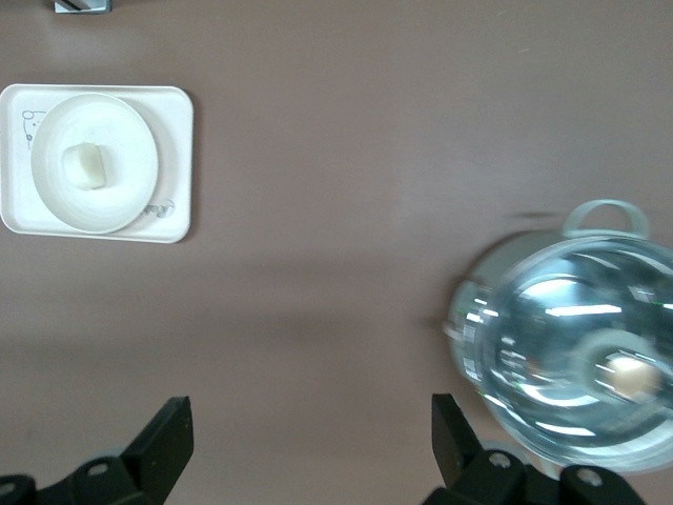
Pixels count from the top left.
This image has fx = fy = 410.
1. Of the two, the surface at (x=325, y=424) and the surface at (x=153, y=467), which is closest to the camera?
Of the two, the surface at (x=325, y=424) and the surface at (x=153, y=467), the one nearest the camera is the surface at (x=153, y=467).
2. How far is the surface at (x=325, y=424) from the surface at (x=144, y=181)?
Taking depth into account, the surface at (x=325, y=424) and the surface at (x=144, y=181) are 440 mm apart.
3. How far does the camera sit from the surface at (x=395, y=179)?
The distance between the camera and the surface at (x=395, y=179) comes out to 546 mm.
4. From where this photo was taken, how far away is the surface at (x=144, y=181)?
From the lens, the surface at (x=144, y=181) is about 590 mm away.
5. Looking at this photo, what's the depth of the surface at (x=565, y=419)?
The image puts the surface at (x=565, y=419) at a depth of 466 mm.
